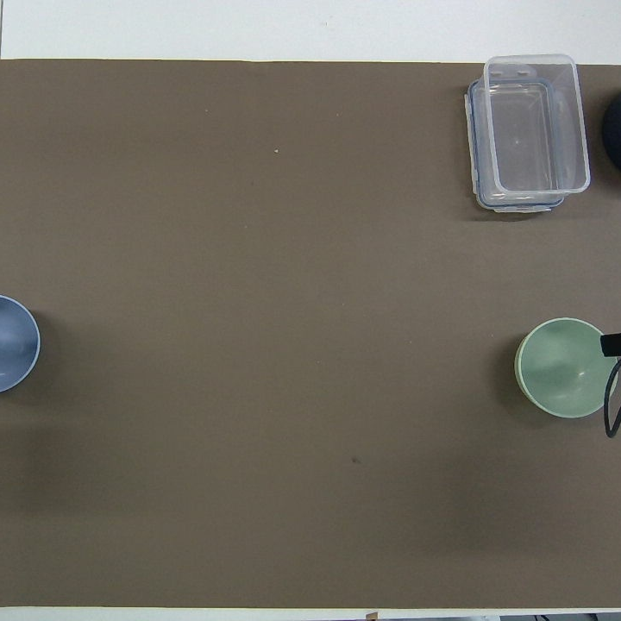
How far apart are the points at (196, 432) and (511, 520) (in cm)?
45.5
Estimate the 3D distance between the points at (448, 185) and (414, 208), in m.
0.064
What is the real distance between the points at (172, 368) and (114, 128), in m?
0.372
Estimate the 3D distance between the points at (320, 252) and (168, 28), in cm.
42.1
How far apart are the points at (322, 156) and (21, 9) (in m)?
0.518
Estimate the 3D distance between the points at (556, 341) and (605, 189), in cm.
24.5
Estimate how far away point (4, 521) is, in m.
0.817
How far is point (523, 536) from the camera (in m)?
0.817
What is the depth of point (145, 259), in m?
0.872
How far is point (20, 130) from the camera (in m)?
0.888
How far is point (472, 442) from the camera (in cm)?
84.2
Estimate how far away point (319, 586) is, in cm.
81.5
